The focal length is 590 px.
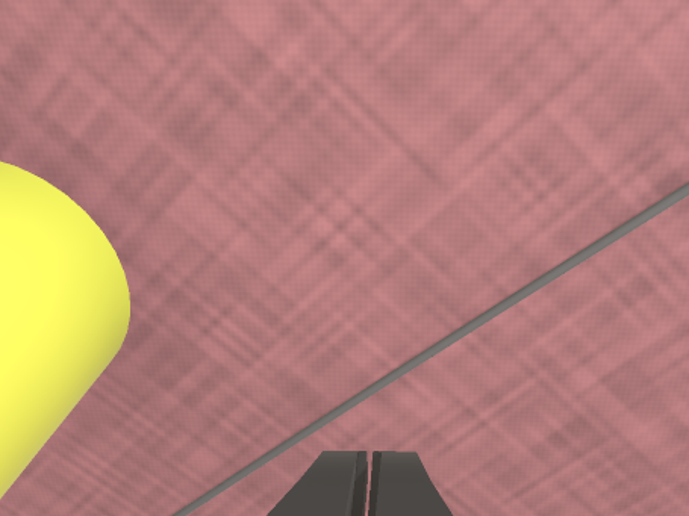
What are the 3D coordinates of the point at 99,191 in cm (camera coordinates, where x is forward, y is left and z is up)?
(17.9, 7.0, 2.0)

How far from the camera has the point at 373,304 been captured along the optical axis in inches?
7.25

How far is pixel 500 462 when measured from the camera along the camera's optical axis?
20.6 centimetres

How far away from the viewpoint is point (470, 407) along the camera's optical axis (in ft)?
0.647

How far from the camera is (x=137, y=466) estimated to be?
8.89 inches

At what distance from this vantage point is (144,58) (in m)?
0.160

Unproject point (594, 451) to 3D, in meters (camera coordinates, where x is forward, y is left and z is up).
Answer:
(0.199, -0.086, -0.066)

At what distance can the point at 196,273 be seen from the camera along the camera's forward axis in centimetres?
18.7

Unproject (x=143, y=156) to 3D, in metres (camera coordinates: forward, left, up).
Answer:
(0.172, 0.056, 0.029)

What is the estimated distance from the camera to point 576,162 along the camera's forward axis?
157 millimetres

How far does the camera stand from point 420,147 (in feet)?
0.527

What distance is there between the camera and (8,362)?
14.1cm
